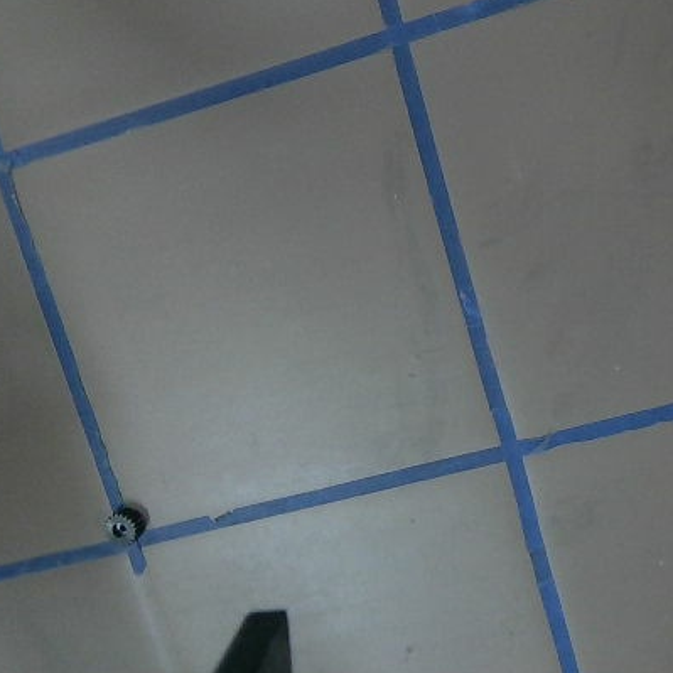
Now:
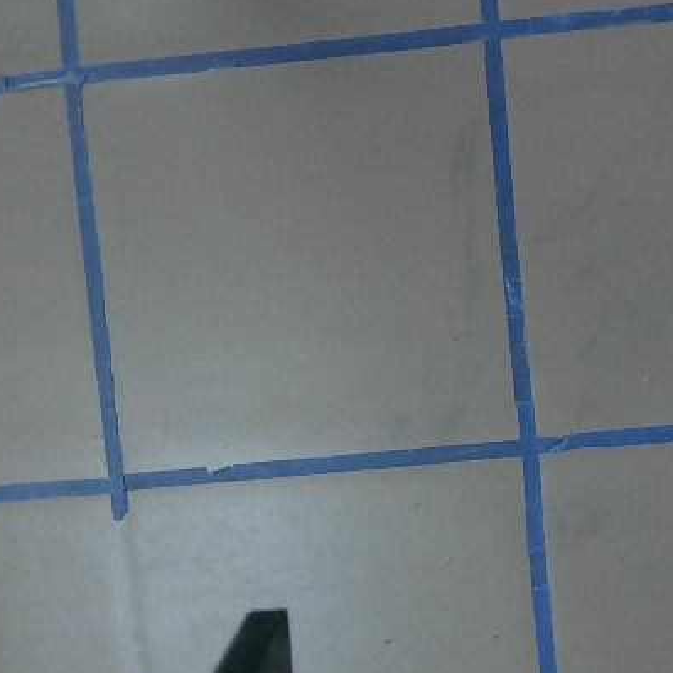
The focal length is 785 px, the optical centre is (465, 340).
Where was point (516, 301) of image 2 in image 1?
[473, 310]
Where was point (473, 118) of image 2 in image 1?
[394, 132]
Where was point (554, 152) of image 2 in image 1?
[483, 152]
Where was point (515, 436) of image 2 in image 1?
[495, 442]
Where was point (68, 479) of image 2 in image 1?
[86, 544]
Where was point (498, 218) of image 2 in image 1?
[439, 230]
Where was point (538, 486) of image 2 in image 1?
[528, 487]
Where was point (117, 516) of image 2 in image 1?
[137, 572]
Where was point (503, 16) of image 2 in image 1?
[406, 17]
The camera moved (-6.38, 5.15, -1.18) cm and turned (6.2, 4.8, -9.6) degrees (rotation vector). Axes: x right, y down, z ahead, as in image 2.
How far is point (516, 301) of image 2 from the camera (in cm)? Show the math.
In image 1: (473, 310)
Lens distortion: small
Without the rotation = (473, 310) rotated by (-6.2, -4.8, 9.6) degrees = (405, 391)
Disparity in x = 405 - 516 = -111 px
Pixels from centre = 405 - 465 = -60 px
Depth = (focal length * move right - pixels from centre * move ahead) / disparity = (785 * (-6.38) - (-60) * (-1.18)) / (-111) = (-5008.3 - 70.8) / (-111) = -5079.1 / (-111) = 45.8 cm
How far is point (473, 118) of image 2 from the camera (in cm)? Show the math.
In image 1: (394, 132)
Lens distortion: small
Without the rotation = (394, 132) rotated by (-6.2, -4.8, 9.6) degrees = (358, 205)
Disparity in x = 358 - 473 = -115 px
Pixels from centre = 358 - 465 = -107 px
Depth = (focal length * move right - pixels from centre * move ahead) / disparity = (785 * (-6.38) - (-107) * (-1.18)) / (-115) = (-5008.3 - 126.26) / (-115) = -5134.56 / (-115) = 44.6 cm
